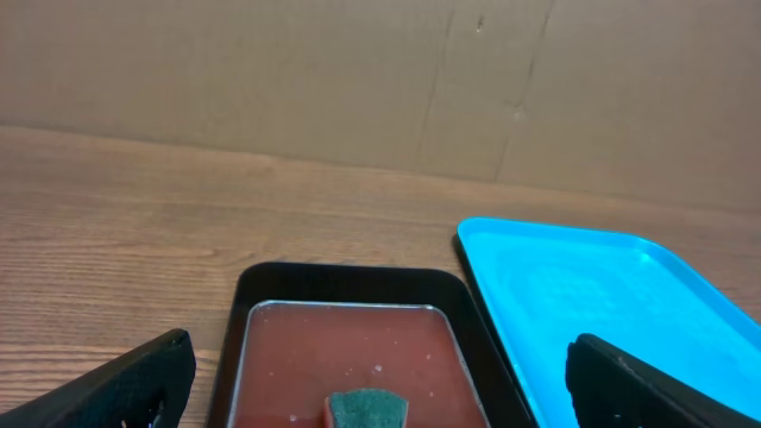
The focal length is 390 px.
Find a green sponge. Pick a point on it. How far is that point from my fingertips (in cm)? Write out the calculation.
Where the fingertips would meet: at (378, 351), depth ≈ 9.5 cm
Green sponge: at (368, 409), depth ≈ 22.8 cm
Forward = object depth - fingertip depth = 22.8 - 9.5 = 13.3 cm
Right of the fingertips ≈ -0.8 cm
Down from the fingertips ≈ 8.2 cm
Total distance = √(forward² + right² + down²) = √(13.3² + (-0.8)² + 8.2²) = 15.6 cm
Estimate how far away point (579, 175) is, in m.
0.680
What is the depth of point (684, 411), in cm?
6.1
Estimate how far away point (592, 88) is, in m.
0.605
